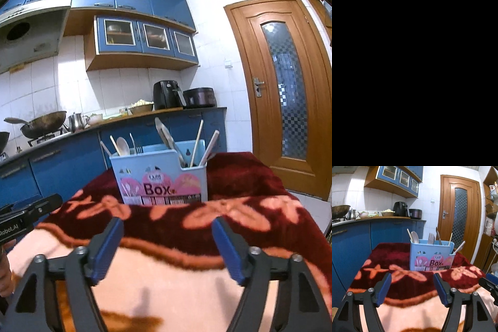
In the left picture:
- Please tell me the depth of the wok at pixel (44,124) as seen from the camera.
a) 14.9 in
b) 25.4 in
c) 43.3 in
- b) 25.4 in
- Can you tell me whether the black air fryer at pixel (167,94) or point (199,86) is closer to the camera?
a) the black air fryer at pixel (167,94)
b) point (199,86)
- a) the black air fryer at pixel (167,94)
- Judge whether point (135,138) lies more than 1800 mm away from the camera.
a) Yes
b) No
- b) No
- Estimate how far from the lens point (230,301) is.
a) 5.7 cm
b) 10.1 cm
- b) 10.1 cm
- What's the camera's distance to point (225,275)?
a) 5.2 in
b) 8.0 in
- a) 5.2 in
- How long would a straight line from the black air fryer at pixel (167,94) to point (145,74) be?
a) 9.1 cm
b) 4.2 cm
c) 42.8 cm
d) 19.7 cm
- c) 42.8 cm
